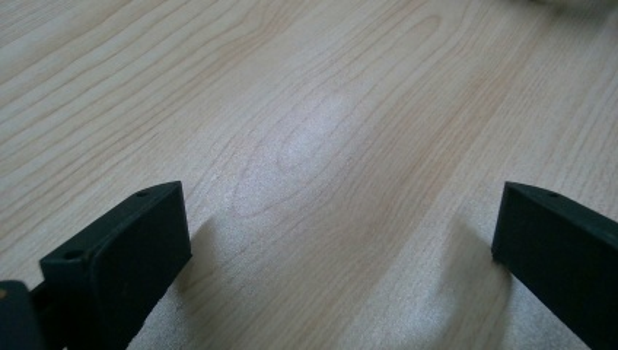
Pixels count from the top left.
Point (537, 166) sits 10.8 cm from the camera.
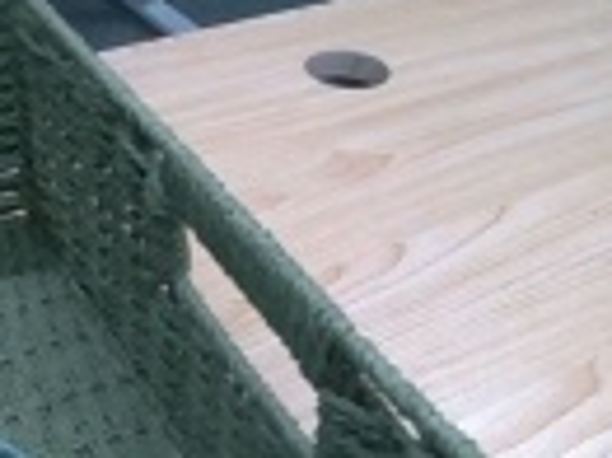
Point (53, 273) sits 40.6 cm from the camera.
